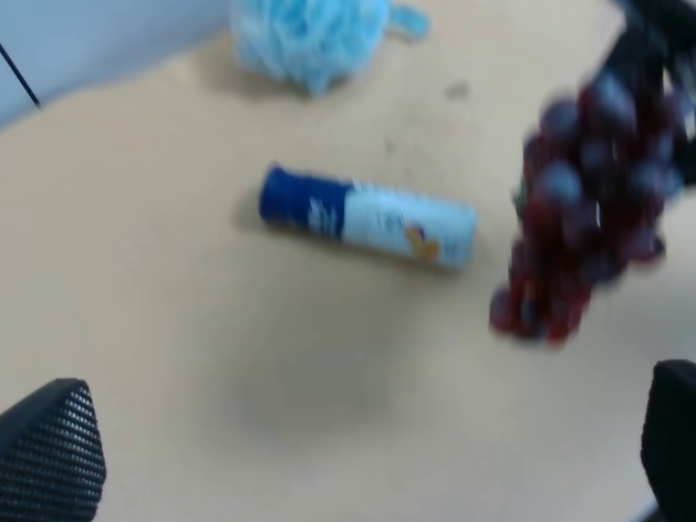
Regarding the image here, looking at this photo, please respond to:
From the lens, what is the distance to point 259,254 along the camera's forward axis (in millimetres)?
562

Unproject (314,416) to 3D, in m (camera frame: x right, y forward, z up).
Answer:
(-0.025, 0.500, -0.115)

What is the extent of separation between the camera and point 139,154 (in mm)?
610

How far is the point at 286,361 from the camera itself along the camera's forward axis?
0.520m

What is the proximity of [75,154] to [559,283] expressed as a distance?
18.29 inches

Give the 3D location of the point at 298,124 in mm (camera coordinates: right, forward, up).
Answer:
(-46, 623, 126)

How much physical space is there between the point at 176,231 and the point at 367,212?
0.168 m

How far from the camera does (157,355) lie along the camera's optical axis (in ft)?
1.717

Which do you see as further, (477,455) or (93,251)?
(93,251)

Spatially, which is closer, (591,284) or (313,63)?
(591,284)

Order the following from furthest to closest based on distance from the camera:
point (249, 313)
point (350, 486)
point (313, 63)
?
point (313, 63) → point (249, 313) → point (350, 486)

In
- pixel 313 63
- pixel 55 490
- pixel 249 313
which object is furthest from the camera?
pixel 313 63

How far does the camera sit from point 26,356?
52.4 centimetres

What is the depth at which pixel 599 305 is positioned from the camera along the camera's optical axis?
1.761 ft

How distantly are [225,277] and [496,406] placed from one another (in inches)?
9.32

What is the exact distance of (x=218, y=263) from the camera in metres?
0.559

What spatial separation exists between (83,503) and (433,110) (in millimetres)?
559

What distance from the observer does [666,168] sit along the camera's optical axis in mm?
278

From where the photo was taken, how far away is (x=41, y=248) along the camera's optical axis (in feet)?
1.862

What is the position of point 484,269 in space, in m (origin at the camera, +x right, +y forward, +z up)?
(0.111, 0.553, -0.007)

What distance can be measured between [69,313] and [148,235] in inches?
3.50

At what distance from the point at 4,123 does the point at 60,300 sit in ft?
0.671
